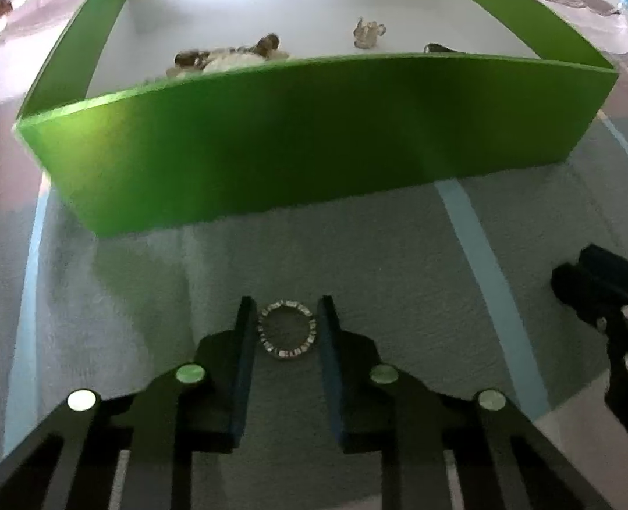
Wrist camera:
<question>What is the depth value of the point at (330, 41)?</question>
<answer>I'd estimate 223 mm.</answer>
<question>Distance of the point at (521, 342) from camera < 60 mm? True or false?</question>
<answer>False</answer>
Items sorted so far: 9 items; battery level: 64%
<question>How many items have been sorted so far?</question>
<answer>9 items</answer>
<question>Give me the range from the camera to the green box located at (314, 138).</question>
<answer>It's about 120 mm away.</answer>
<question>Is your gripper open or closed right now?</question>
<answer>My gripper is open, with its two fingers apart.</answer>
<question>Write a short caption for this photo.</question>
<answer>A robot gripper reaches around a sparkly ring-shaped item on a grey cloth in front of a green box.</answer>
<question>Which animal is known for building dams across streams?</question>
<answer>Beavers are known for building dams across streams.</answer>
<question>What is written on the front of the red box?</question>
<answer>The box is green, with no writing visible.</answer>
